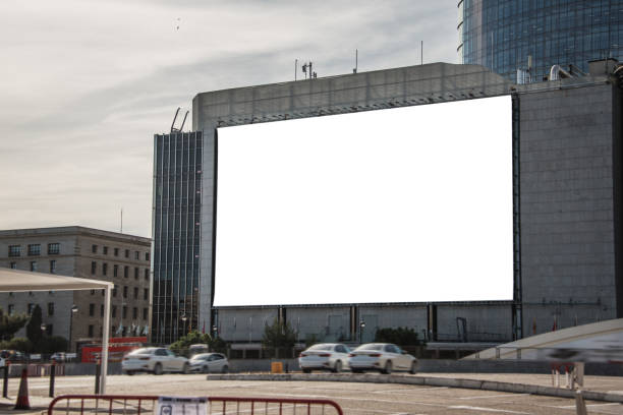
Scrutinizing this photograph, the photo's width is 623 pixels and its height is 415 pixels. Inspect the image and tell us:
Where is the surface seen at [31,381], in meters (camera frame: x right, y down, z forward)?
(-11.78, 7.33, 37.75)

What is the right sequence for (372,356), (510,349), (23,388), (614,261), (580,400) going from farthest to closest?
(614,261) → (510,349) → (372,356) → (23,388) → (580,400)

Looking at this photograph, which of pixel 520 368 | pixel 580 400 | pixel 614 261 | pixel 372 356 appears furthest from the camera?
pixel 614 261

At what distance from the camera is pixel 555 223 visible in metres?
79.3

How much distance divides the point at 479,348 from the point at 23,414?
6157 cm

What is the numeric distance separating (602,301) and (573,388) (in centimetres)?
5192

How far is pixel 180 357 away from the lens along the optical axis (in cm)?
4538

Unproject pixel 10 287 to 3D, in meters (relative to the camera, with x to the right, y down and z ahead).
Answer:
(-9.25, 2.46, 27.64)

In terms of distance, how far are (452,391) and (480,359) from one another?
2238 centimetres

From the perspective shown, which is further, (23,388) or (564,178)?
(564,178)

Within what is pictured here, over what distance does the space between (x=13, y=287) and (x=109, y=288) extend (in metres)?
3.81

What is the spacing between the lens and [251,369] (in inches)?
2158

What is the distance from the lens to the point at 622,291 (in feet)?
258

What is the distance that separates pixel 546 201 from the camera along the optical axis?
79.8m

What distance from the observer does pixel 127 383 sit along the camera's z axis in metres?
34.6

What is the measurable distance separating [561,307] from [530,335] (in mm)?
3571

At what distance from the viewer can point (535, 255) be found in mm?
79625

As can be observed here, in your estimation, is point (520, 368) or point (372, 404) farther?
point (520, 368)

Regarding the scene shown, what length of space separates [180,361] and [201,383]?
12.1 metres

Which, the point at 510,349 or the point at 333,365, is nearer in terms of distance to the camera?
the point at 333,365

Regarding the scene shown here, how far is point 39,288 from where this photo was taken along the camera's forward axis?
93.5 ft

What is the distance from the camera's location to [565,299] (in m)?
78.1

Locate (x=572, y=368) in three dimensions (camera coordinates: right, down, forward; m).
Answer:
(9.19, 5.68, 31.62)
